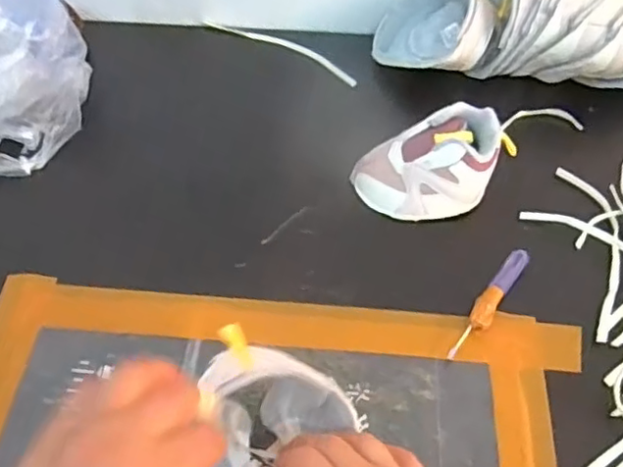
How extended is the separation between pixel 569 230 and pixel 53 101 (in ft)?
1.65

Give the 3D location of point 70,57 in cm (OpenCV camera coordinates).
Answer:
(-22.8, -16.3, 59.5)

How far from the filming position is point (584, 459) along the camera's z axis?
0.41 meters

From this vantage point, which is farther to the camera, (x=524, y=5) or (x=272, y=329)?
(x=524, y=5)

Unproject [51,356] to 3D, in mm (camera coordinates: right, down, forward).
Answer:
(-199, 96, 454)

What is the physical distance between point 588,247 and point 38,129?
529 mm

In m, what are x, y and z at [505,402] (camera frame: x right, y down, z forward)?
(0.144, 0.126, 0.432)

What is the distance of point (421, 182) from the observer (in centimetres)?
53.6

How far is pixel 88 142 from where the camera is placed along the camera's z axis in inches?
28.56

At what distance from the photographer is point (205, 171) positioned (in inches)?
32.73

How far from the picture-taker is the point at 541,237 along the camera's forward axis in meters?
0.54

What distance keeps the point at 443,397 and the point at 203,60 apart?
0.57 m

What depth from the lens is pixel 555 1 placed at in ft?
2.00

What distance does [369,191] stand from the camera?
1.830 feet

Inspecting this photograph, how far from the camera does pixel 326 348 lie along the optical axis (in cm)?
46.6

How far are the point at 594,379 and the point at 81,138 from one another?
595mm

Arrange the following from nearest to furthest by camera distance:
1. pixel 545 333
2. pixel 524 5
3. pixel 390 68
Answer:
pixel 545 333
pixel 524 5
pixel 390 68

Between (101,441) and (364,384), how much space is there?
21.6 centimetres

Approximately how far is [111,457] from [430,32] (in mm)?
581

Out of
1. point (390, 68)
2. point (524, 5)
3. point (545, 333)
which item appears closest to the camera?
point (545, 333)

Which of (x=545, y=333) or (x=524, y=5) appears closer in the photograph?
(x=545, y=333)

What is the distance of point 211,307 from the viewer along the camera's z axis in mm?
488
